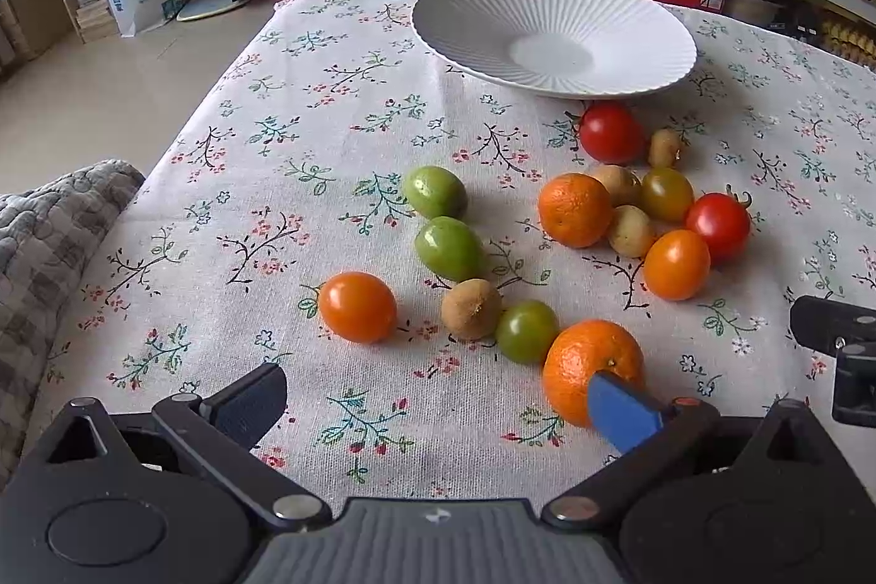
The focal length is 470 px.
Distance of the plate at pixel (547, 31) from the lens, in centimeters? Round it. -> Somewhere near 35 cm.
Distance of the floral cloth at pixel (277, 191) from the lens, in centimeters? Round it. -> Somewhere near 26 cm.
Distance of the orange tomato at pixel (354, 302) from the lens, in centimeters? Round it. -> Somewhere near 20 cm.
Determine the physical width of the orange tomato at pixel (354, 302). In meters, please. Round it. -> 0.03 m, roughly.
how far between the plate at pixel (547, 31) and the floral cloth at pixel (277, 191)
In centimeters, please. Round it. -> Looks like 25 cm.
